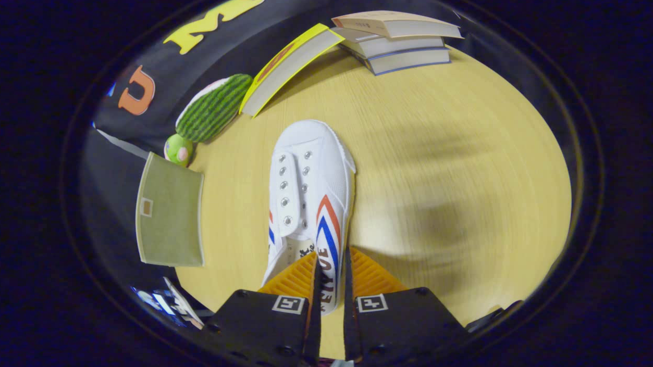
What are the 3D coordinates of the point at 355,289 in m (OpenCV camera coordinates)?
(0.017, 0.073, 0.081)

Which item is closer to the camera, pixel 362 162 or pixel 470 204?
pixel 470 204

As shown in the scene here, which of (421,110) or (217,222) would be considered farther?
(217,222)

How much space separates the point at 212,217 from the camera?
0.899 ft

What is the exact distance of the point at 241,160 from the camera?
0.923 feet

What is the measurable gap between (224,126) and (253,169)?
25.1cm

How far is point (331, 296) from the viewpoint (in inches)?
4.37

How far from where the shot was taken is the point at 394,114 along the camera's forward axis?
0.594 feet

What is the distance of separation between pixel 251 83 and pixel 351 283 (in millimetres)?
501

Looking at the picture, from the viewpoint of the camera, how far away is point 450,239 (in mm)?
117

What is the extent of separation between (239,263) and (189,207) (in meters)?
0.213

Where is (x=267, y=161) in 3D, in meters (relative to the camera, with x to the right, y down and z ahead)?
(-0.092, -0.039, 0.247)

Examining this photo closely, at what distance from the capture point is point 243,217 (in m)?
0.234

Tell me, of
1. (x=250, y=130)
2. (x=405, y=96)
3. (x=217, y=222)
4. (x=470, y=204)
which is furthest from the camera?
(x=250, y=130)

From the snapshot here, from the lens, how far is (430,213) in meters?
0.134

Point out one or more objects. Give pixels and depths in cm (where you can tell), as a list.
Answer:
- yellow-edged book [290,65]: 21.1 cm
- striped green plush [214,106]: 29.3 cm
- small green toy [177,149]

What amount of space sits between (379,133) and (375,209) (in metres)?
0.101

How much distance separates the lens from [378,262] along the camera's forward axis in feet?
0.459
